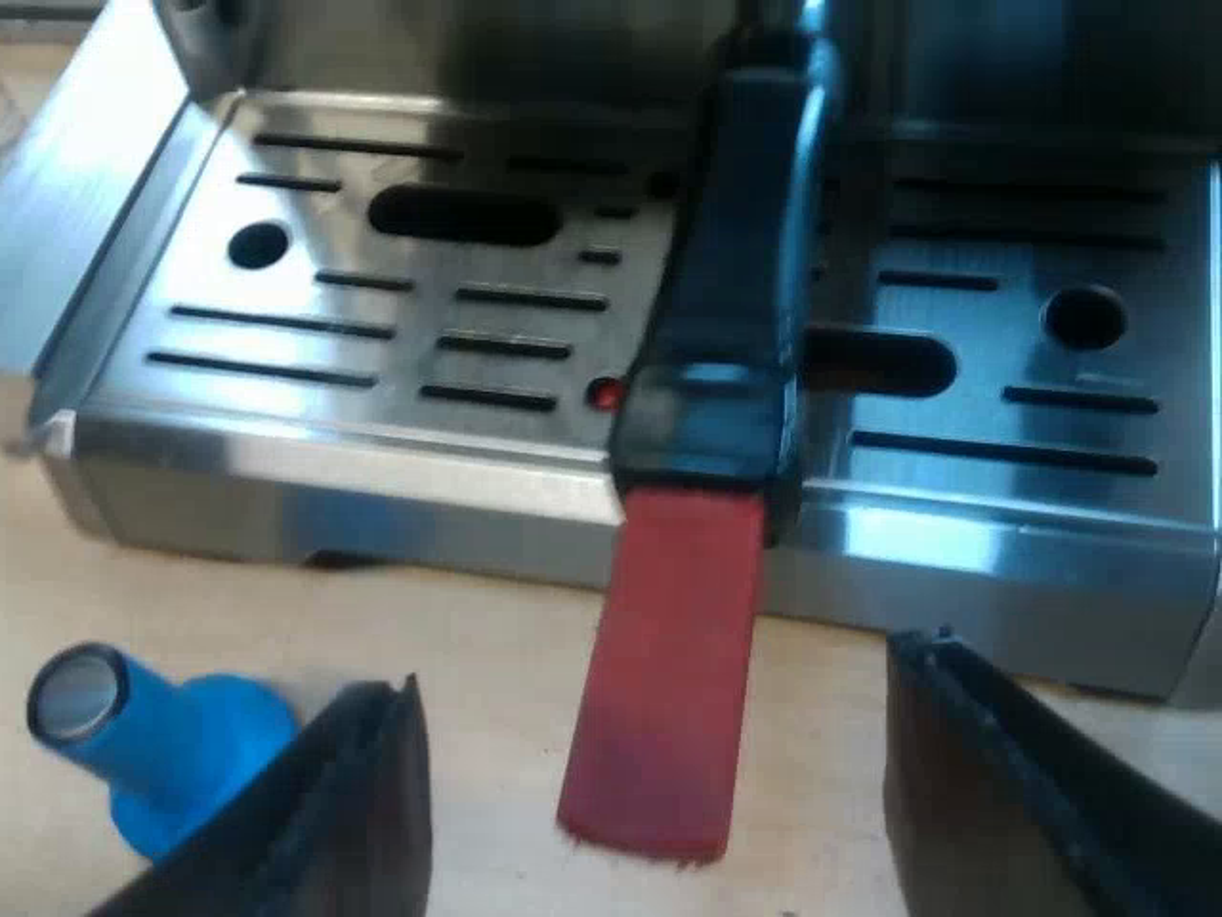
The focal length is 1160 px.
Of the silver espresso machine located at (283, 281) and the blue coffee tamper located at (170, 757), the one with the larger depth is the silver espresso machine.
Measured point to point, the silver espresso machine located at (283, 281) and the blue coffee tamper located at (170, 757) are 13.1 cm apart.
